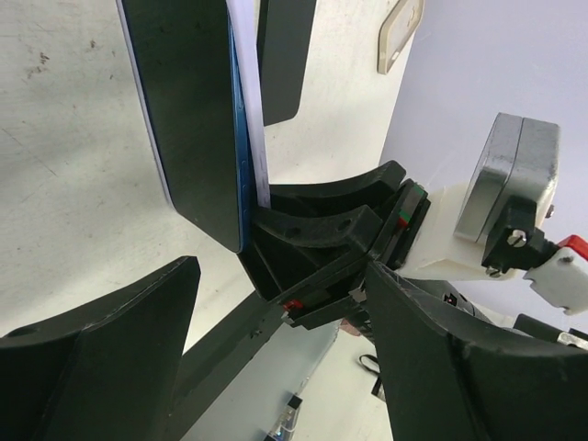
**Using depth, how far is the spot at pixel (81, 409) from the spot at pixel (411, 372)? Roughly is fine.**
0.07 m

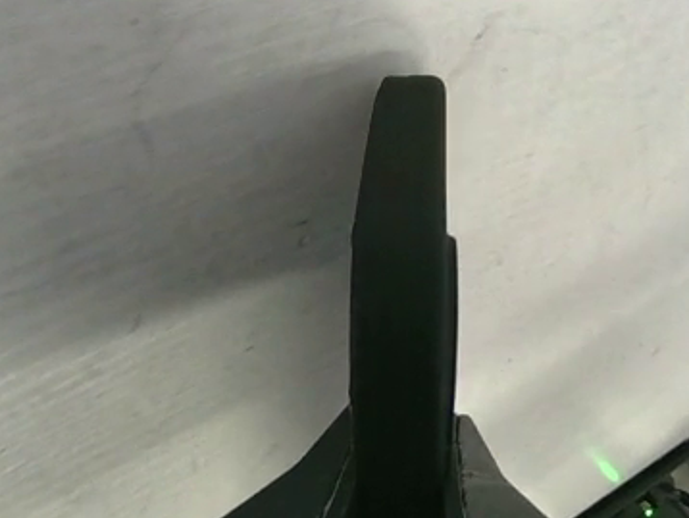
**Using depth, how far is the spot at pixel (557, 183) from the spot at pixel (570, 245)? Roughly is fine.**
0.03 m

